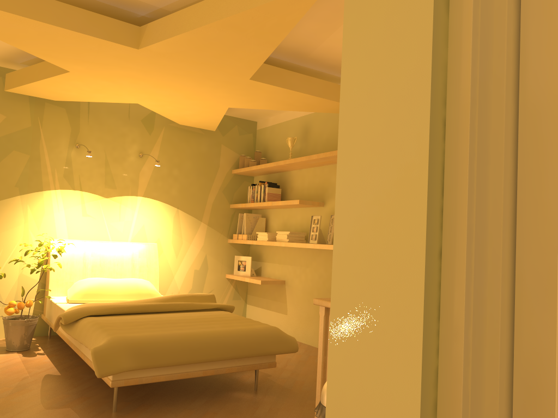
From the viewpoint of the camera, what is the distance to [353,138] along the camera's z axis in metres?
1.42

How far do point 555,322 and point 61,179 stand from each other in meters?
4.41

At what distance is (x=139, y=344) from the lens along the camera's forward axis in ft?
8.47

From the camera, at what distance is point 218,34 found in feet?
9.15

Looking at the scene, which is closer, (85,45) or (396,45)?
(396,45)

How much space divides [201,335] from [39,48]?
7.00ft

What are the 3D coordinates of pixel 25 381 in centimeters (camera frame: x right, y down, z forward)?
(-162, 111, 309)

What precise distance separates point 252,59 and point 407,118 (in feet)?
6.85

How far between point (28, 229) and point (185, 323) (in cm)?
217

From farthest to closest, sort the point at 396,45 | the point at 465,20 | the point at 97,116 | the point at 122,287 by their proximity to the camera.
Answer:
the point at 97,116
the point at 122,287
the point at 396,45
the point at 465,20

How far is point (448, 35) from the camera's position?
1244 mm

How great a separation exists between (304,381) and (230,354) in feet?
2.66

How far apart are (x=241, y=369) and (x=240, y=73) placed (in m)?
2.00

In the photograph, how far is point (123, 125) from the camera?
16.1ft

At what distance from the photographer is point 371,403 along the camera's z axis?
1275 mm

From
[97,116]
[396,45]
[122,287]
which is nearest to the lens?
[396,45]

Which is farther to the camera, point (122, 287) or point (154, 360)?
point (122, 287)

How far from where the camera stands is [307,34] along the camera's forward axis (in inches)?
130

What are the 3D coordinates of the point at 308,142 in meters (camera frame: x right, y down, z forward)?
(0.30, -0.67, 4.92)

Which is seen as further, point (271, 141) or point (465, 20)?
point (271, 141)

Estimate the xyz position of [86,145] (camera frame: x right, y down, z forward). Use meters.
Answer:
(-1.87, -0.62, 4.69)

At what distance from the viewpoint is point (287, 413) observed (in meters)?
2.76

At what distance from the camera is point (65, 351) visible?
392cm
